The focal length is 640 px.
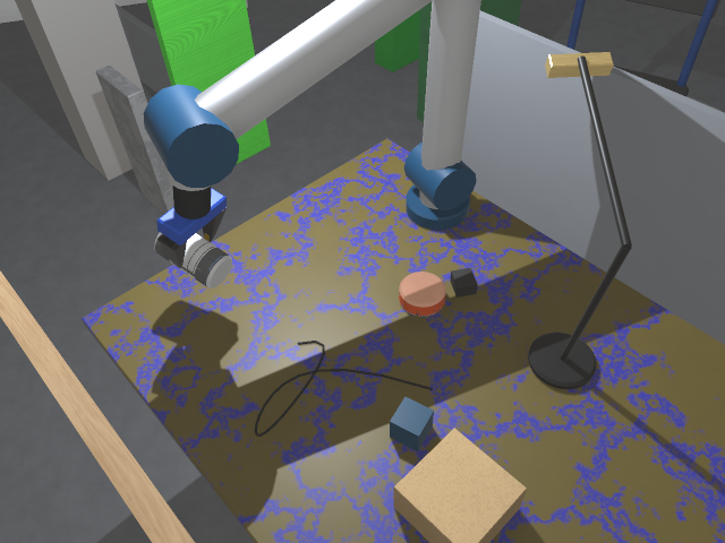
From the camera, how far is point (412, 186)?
1.350 m

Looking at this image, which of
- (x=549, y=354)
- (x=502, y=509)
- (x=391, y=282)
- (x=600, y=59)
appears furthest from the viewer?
(x=391, y=282)

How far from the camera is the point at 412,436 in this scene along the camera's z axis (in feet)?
3.133

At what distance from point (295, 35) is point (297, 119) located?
6.529 feet

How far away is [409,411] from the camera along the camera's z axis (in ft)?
3.194

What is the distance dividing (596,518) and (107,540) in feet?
4.132

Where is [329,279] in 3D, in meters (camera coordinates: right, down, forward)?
(-0.064, 0.016, 1.226)

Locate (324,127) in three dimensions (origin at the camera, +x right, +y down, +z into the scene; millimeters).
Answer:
(-166, -632, 2788)

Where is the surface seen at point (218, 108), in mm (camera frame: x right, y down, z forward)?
(-194, -220, 858)

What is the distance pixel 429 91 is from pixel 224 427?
0.669 m

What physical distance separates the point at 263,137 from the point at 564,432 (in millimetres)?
1982

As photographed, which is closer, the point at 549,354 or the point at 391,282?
the point at 549,354

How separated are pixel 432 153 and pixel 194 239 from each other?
1.529 ft

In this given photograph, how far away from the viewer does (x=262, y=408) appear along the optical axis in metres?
1.037

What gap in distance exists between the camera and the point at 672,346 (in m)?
1.095

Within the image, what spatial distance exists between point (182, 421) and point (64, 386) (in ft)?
1.888

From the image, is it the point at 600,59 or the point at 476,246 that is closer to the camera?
the point at 600,59

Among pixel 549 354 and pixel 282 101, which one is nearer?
pixel 282 101

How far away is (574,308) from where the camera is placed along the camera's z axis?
1.159 m

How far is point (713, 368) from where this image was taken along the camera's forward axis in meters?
1.064

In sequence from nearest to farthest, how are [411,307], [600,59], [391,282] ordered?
[600,59]
[411,307]
[391,282]

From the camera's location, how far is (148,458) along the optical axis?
5.795ft

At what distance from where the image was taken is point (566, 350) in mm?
1030
